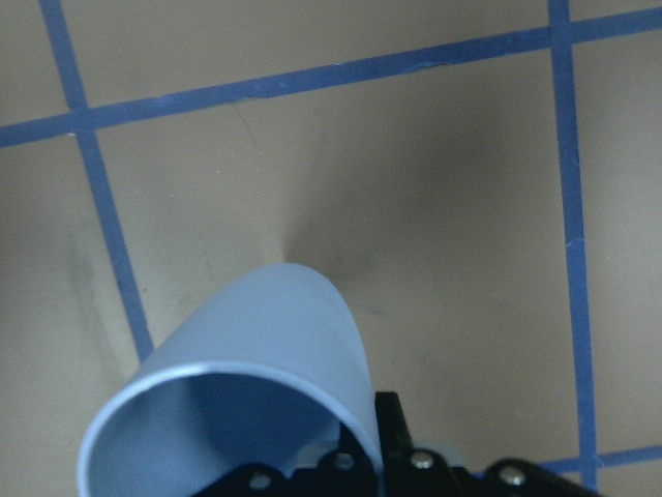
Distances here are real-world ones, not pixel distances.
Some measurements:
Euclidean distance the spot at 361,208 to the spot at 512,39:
10.7 cm.
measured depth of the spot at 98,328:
26.2 cm.
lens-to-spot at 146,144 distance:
23.9 cm.
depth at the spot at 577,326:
26.1 cm.
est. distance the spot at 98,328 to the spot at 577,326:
26.0 cm.
